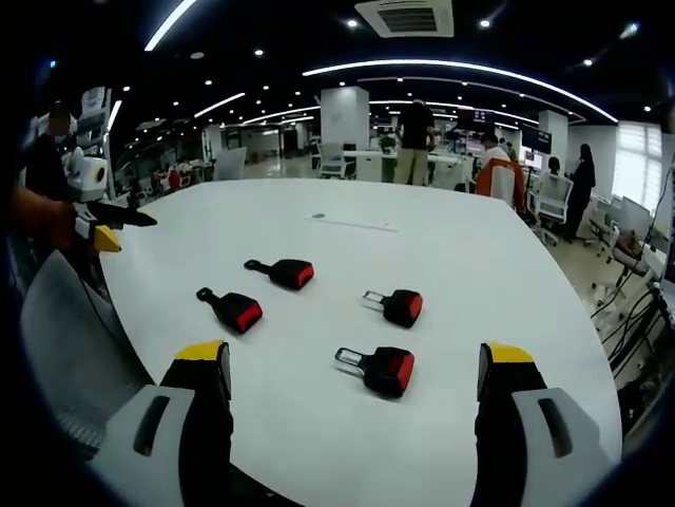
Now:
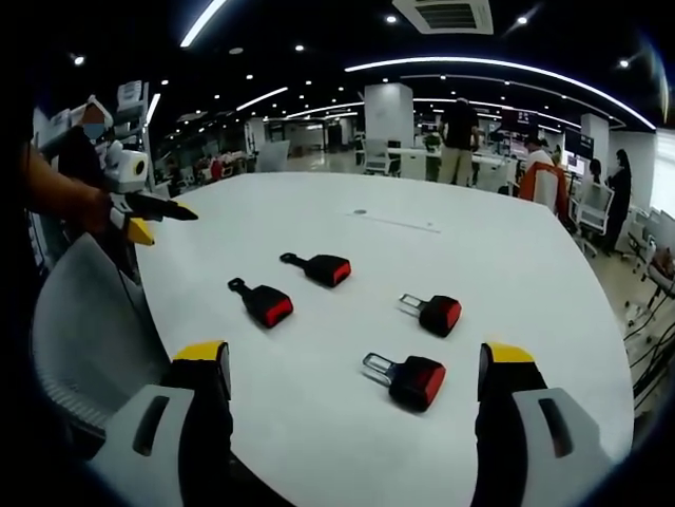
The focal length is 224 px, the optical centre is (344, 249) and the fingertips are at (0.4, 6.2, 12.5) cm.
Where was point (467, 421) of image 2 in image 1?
[442, 404]
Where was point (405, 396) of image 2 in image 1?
[380, 384]
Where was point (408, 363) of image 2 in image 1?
[378, 354]
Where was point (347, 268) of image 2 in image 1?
[310, 271]
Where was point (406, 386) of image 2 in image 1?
[380, 374]
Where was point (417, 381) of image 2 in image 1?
[389, 369]
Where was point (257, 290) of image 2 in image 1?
[226, 298]
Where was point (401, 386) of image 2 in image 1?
[375, 375]
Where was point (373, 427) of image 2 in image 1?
[354, 416]
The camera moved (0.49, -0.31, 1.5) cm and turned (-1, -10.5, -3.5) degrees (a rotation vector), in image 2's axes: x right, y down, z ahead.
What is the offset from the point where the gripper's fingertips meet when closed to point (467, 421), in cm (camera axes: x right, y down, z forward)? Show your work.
Same point in image 1: (442, 404)
Lens distortion: too large to triangulate
Estimated depth ~ 14.5 cm
Right of the camera ~ 12.1 cm
Down from the camera ~ 17.0 cm
From the fingertips = (right, down, depth) - fingertips = (12.1, 17.0, 14.5) - (0.4, 6.2, 12.5) = (11.7, 10.8, 2.0) cm
Between the fingers? no
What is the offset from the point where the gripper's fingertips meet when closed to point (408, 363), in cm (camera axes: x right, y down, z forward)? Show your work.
Same point in image 1: (378, 354)
Lens distortion: too large to triangulate
Estimated depth ~ 20.0 cm
Right of the camera ~ 6.5 cm
Down from the camera ~ 11.7 cm
From the fingertips = (right, down, depth) - fingertips = (6.5, 11.7, 20.0) - (0.4, 6.2, 12.5) = (6.1, 5.5, 7.5) cm
Between the fingers? no
